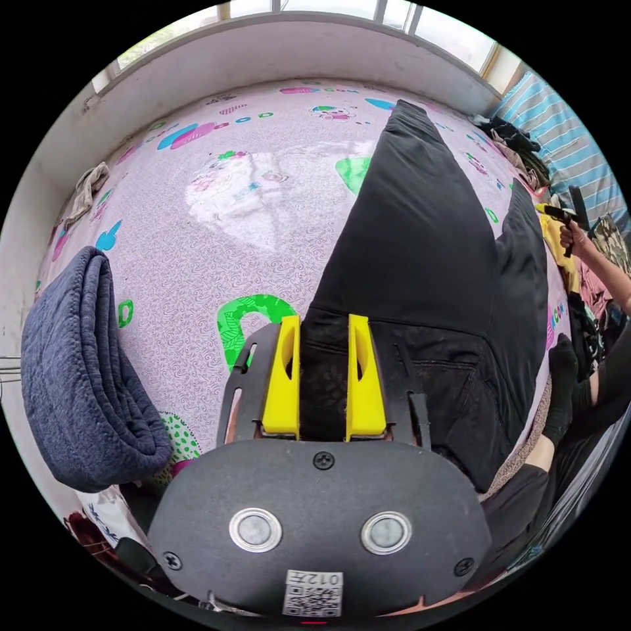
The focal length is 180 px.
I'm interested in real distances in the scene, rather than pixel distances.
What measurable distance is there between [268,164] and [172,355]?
0.33 m

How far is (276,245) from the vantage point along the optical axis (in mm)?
210

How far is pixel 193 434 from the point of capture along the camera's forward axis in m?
0.16

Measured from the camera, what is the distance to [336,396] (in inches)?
6.52

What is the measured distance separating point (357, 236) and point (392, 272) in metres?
0.06

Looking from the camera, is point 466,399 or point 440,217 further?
point 440,217

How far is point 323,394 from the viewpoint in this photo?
166mm

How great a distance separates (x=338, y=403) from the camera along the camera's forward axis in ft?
0.54

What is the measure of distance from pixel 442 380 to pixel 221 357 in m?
0.24

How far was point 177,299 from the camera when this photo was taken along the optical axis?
0.19 m

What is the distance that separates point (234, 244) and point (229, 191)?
10.8 cm

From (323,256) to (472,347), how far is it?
0.21m

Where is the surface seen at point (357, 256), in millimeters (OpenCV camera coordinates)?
(41, -69, 189)

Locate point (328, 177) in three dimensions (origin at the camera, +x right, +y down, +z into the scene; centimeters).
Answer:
(1.4, -22.3, 23.9)

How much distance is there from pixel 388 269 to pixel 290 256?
113 mm

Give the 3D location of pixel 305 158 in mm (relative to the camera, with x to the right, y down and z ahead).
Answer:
(-23, -282, 248)

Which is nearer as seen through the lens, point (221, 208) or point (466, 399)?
point (466, 399)

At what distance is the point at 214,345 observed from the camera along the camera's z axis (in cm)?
18.6

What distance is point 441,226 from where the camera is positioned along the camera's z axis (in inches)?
8.16

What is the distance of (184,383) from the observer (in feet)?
0.57
